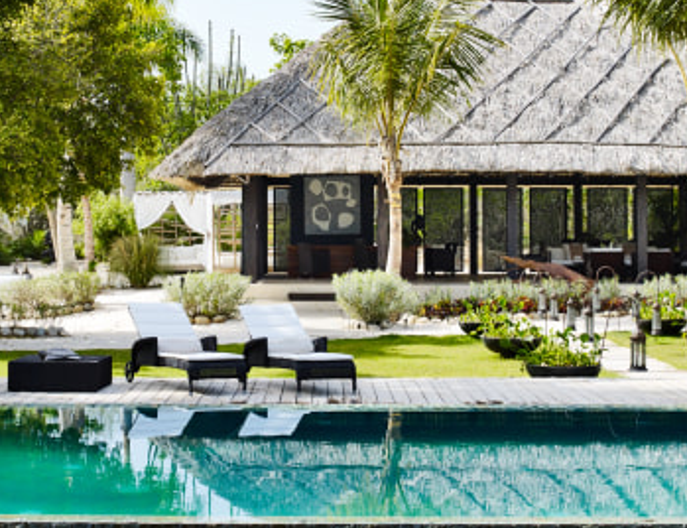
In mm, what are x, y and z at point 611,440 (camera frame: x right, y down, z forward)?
(1894, 1245, 8724)

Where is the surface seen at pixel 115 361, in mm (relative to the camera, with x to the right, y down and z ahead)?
(-2420, 1030, 12651)

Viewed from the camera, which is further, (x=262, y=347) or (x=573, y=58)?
(x=573, y=58)

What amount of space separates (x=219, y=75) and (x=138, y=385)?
38161 millimetres

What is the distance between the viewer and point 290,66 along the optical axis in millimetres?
22530

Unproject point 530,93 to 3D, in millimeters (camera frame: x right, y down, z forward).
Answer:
(3360, -3075, 21702)

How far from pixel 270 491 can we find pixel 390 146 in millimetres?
10048

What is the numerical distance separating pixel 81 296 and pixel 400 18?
6638mm

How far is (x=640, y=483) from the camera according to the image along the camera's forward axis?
7662 mm

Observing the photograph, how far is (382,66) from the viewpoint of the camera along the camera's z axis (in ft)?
53.7

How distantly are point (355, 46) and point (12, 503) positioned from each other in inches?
411

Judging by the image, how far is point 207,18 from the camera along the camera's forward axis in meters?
46.6

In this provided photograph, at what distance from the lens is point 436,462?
8126 millimetres

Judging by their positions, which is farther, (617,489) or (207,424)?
(207,424)

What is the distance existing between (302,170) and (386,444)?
12.0 meters

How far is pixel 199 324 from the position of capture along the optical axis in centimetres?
1653

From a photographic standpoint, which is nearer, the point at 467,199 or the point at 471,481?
the point at 471,481

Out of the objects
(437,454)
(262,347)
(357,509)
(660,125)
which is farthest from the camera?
(660,125)

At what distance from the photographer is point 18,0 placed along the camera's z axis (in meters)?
15.6

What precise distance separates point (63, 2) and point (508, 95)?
8.98 meters

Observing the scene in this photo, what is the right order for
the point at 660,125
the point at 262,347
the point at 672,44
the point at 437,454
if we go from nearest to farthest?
the point at 437,454 < the point at 262,347 < the point at 672,44 < the point at 660,125

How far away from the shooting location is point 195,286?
16435 mm

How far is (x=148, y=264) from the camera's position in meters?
24.3
